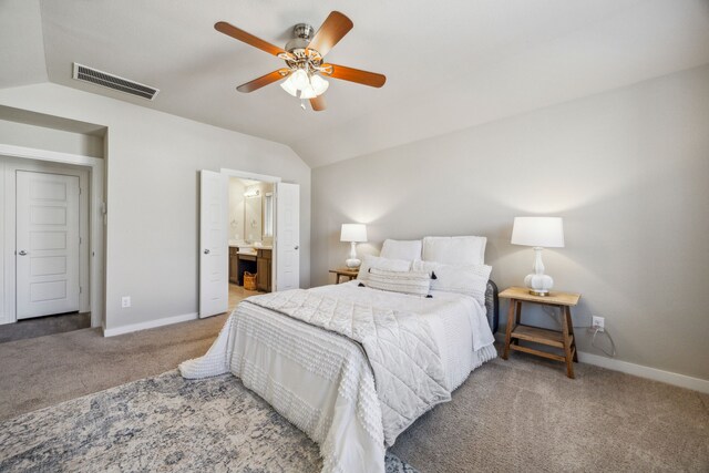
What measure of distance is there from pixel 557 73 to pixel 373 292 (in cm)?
247

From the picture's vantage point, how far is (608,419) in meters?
1.85

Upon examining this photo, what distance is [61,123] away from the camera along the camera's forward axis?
10.3ft

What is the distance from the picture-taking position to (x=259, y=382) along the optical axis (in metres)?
2.04

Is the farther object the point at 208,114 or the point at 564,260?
the point at 208,114

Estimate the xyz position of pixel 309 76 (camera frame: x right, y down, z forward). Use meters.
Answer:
(-0.32, -1.13, 2.12)

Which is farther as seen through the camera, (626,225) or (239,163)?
(239,163)

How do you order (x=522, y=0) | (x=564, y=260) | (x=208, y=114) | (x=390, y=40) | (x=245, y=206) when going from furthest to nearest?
(x=245, y=206) → (x=208, y=114) → (x=564, y=260) → (x=390, y=40) → (x=522, y=0)

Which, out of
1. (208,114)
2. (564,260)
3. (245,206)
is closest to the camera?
(564,260)

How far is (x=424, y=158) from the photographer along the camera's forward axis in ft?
12.4

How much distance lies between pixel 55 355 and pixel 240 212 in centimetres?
457

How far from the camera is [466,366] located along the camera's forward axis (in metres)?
2.29

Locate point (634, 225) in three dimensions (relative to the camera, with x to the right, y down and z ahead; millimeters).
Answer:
(2275, -90, 2430)

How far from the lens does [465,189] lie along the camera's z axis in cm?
341

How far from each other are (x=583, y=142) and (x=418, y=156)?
1.71 m

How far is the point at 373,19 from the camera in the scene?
206cm

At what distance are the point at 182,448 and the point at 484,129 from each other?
368cm

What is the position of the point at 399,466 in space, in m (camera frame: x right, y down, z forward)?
(0.22, 1.14, 1.48)

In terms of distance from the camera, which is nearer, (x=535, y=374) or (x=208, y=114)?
(x=535, y=374)

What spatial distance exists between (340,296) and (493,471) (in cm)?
157

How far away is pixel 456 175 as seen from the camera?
348 centimetres

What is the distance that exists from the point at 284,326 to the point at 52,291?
13.9 feet

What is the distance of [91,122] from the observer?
3.15m
